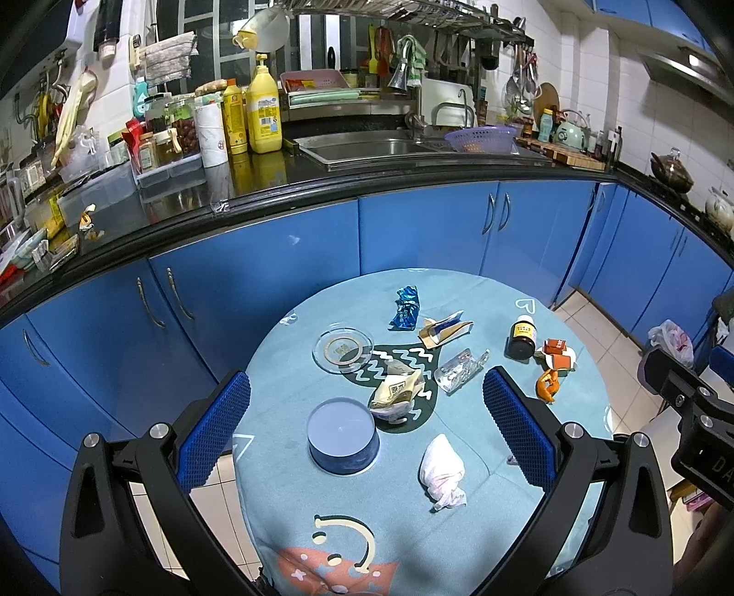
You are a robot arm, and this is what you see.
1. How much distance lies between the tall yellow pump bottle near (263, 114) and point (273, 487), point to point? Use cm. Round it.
About 75 centimeters apart.
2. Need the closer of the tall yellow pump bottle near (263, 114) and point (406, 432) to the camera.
Point (406, 432) is nearer.
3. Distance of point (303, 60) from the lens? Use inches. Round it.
That's 28 inches.
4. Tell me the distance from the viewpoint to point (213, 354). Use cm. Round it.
About 51 centimeters.
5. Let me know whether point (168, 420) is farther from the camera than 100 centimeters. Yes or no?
no
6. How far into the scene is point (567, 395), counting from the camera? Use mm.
It's about 312 millimeters away.
